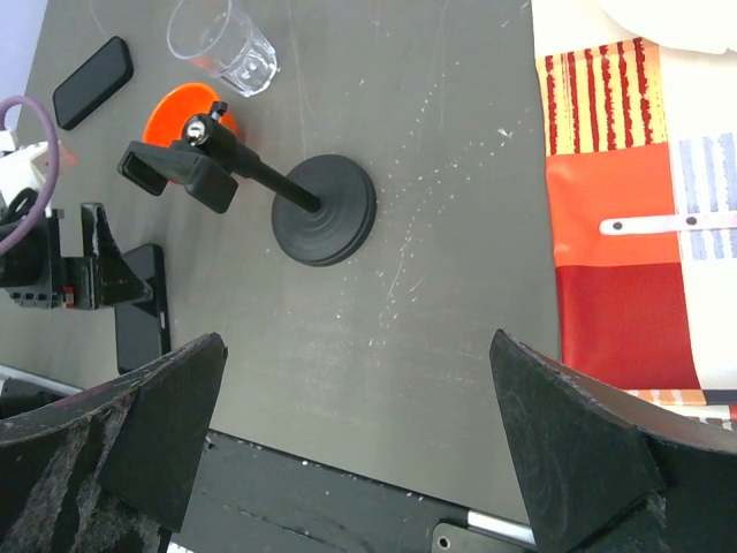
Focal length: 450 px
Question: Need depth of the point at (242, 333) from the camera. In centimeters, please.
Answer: Approximately 46.9 cm.

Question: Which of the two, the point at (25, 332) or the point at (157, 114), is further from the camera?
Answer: The point at (25, 332).

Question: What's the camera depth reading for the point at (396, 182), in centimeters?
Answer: Approximately 42.5 cm.

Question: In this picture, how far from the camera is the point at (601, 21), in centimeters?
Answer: Approximately 36.7 cm.

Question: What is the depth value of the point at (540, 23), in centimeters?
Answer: Approximately 38.9 cm.

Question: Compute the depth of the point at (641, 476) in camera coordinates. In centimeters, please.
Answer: Approximately 7.0 cm.

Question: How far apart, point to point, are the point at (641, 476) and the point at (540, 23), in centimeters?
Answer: Approximately 42.2 cm.

